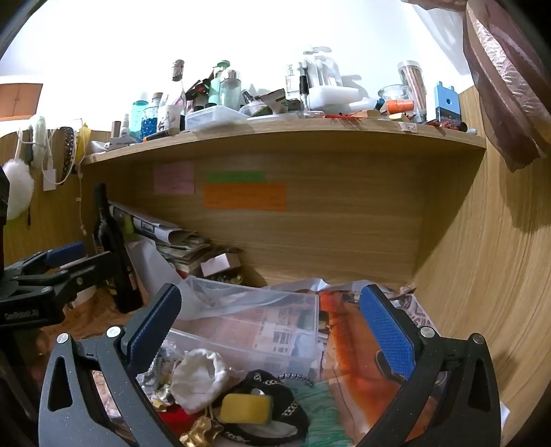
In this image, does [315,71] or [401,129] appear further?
[315,71]

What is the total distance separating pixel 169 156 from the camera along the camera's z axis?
0.405 metres

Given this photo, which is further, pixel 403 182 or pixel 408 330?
pixel 403 182

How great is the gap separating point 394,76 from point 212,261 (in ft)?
1.990

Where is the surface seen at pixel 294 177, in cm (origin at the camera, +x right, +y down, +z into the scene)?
(5.1, -10.8, 44.3)

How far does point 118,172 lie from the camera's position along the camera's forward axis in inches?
18.77

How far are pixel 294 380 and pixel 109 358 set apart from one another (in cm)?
24.3

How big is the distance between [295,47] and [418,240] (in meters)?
0.502

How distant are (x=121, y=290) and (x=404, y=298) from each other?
2.126ft

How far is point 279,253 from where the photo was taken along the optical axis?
19.46 inches

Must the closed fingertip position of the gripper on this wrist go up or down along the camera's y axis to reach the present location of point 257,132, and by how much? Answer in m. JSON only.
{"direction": "up", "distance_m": 0.149}

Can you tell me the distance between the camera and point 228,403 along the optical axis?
16.0cm

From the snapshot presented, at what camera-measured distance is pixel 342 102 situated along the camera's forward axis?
24.4cm

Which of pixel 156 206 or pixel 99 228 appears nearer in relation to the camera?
pixel 99 228

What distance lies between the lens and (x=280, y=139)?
277mm

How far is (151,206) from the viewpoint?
55.9 centimetres

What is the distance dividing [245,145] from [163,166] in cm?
31.9

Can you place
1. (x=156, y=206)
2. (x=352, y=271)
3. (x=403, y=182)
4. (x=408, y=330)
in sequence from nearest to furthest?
(x=408, y=330), (x=403, y=182), (x=352, y=271), (x=156, y=206)

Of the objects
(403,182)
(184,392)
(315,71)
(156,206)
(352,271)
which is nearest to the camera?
(184,392)

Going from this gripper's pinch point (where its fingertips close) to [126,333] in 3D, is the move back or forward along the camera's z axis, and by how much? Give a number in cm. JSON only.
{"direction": "back", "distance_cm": 6.8}

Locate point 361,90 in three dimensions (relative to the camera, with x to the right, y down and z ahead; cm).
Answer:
(20.4, -31.0, 37.3)

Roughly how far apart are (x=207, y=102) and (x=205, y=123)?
22.8 centimetres

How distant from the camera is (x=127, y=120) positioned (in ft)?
1.190

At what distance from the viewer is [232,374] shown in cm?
24.7

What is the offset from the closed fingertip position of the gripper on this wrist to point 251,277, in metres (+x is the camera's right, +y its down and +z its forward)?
(-0.049, 0.088, 0.399)

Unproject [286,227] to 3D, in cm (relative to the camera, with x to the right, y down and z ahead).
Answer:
(3.4, -0.2, 47.6)

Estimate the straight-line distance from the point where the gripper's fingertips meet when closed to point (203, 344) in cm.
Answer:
17.9
